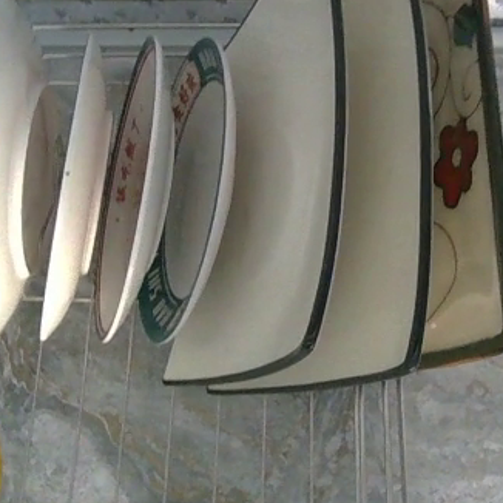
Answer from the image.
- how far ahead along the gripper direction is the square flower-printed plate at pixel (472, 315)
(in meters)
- 0.117 m forward.
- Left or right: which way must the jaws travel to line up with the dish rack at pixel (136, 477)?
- I'm going with left.
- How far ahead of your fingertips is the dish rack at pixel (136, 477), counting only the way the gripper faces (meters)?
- Something like 0.211 m.
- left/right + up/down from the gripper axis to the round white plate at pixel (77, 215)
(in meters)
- You'd move 0.101 m left and 0.054 m down.
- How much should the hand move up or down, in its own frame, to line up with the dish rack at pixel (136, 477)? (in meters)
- Move the gripper 0.255 m down.
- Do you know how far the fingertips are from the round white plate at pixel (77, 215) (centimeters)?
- 22.3 cm.
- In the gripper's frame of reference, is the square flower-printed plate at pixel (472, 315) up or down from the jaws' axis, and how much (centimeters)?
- The gripper should go 6.0 cm down.
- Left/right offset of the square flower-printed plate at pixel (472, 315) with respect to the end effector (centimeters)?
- It comes to 6.9 cm right.
